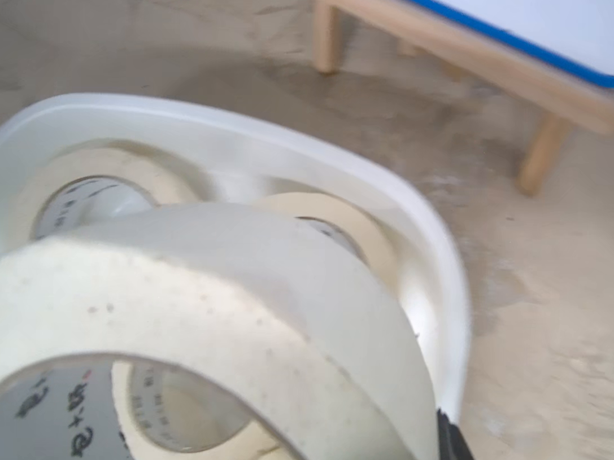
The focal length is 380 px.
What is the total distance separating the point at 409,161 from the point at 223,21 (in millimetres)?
215

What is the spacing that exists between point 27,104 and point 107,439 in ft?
1.368

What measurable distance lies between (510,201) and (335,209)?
0.122m

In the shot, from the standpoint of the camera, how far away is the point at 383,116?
0.290m

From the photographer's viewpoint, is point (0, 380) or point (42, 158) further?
point (42, 158)

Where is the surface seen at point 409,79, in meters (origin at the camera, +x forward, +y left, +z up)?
(0.287, -0.082, 0.110)

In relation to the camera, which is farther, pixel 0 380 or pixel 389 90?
pixel 389 90

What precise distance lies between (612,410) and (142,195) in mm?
345

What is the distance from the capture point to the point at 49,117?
0.298 meters

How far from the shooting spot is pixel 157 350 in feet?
0.222

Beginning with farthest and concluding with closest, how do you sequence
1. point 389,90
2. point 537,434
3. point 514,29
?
point 389,90, point 537,434, point 514,29

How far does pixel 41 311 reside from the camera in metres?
0.073

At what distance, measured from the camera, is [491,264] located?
0.239 m

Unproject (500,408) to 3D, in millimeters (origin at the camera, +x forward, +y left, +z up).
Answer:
(222, -124, -107)

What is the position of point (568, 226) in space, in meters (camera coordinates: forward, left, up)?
(0.223, -0.175, 0.002)

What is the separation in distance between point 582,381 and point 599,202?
109 millimetres

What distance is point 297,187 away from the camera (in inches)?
10.26

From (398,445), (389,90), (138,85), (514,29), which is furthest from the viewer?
(138,85)

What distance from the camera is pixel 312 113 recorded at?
315 millimetres

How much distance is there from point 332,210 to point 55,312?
0.178m

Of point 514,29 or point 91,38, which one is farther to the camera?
point 91,38

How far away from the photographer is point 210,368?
0.066m

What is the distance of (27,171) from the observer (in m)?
0.317
